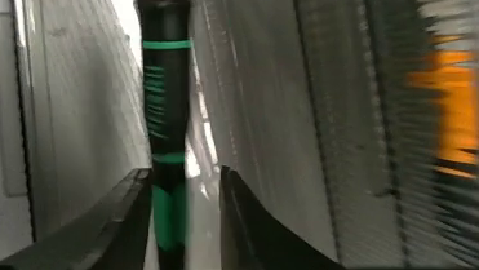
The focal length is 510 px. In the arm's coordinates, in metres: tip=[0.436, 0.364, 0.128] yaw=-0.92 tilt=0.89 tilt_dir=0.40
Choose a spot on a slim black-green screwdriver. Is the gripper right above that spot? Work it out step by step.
Slim black-green screwdriver: pixel (165, 105)
Going straight down, the gripper lands at: (184, 181)
Error right in the image: about -0.008 m
Error up in the image: about 0.022 m
Image right, in the arm's axes = (cos(yaw), sin(yaw)) = (cos(-0.92), sin(-0.92)) = (0.606, -0.796)
Image up, in the arm's axes = (-sin(yaw), cos(yaw)) = (0.796, 0.606)
Move = error right * image right + error up * image up = -0.008 * (0.606, -0.796) + 0.022 * (0.796, 0.606) = (0.013, 0.020) m
Target = tip + move = (0.436, 0.364) + (0.013, 0.020) = (0.449, 0.384) m
Length of the move = sqrt(0.013^2 + 0.020^2) = 0.024 m
Lined up (within 0.02 m)? 0.024 >= 0.02, so no
